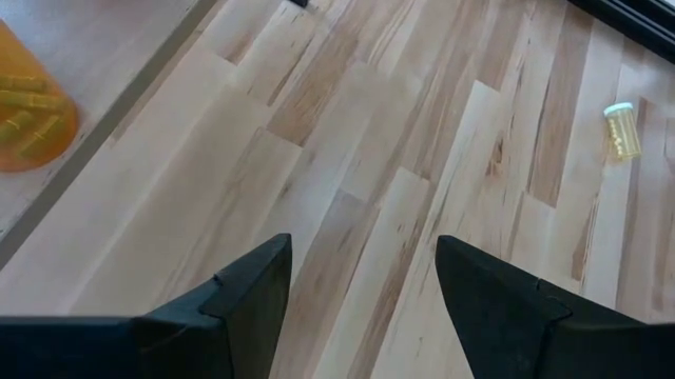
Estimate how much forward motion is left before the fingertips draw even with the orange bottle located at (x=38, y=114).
In the gripper's forward direction, the gap from the tips to the orange bottle located at (x=38, y=114) measures 2.9 centimeters.
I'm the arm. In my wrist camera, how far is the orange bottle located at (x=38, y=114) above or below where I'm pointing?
In the eye-in-hand camera, the up/down gap between the gripper's aim and the orange bottle located at (x=38, y=114) is 4.0 centimeters up.
